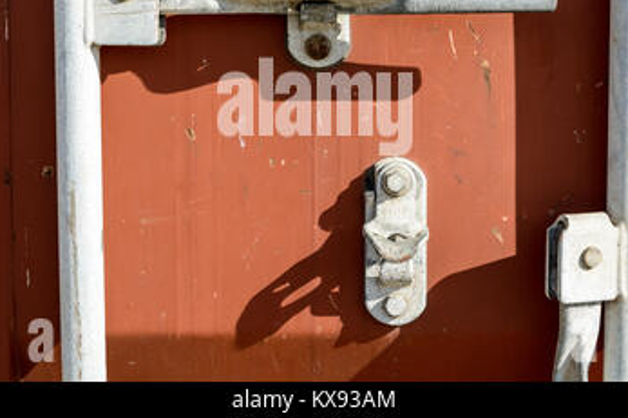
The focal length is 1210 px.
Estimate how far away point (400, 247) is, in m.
0.932
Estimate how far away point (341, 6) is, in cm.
92.8
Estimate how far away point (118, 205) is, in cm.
95.0
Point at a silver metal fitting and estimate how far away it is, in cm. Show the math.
Pixel: (395, 241)
Opposite edges: (395, 324), (397, 158)
Apparent span = √((397 - 395)² + (324 - 158)²) = 166 px
True span ≈ 13.0 cm
Distance from the camera = focal length · true span / apparent span = 1210 · 13.0 / 166 = 94.8 cm
